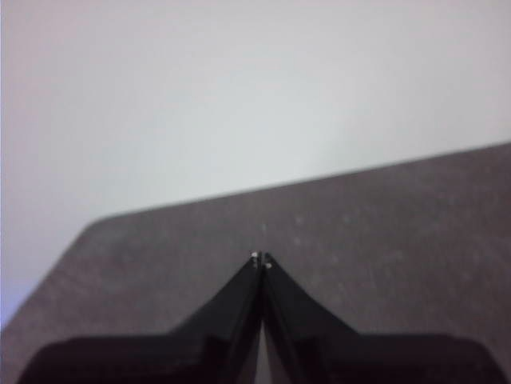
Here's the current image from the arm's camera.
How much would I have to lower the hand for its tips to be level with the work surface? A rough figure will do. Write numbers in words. twenty-three centimetres
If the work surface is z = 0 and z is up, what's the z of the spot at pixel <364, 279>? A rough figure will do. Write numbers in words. zero centimetres
